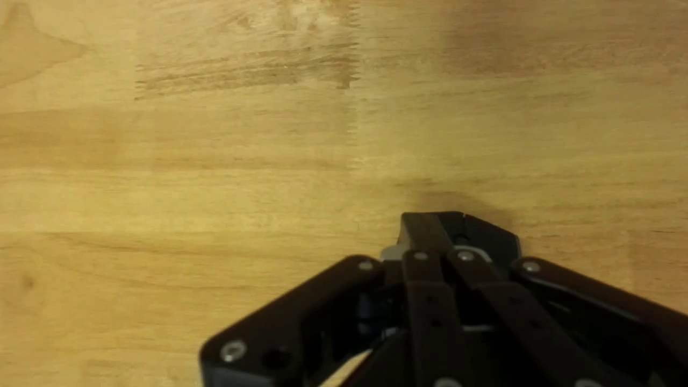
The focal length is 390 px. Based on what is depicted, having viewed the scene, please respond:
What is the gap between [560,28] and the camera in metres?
0.194

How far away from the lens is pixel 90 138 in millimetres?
243

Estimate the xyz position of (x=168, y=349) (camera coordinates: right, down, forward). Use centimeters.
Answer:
(-10.3, 9.0, 23.0)

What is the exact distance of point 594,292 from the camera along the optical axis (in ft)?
0.352

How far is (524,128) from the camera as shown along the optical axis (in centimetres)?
19.6

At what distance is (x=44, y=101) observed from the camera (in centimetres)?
25.0

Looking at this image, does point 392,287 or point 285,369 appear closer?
point 285,369

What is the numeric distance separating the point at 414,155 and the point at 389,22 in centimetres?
7.2

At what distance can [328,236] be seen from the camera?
21.4cm

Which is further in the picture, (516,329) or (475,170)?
(475,170)

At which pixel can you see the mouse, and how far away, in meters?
[493,240], 0.181 meters

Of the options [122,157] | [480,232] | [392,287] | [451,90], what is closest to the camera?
[392,287]

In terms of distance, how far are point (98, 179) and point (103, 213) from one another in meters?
0.021

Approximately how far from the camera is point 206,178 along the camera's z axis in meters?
0.228

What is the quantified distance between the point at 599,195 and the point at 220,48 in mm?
215

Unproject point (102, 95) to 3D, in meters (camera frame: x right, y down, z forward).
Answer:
(-0.149, -0.061, 0.242)

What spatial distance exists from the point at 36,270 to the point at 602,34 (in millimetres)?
347

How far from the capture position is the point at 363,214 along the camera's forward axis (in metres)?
0.210
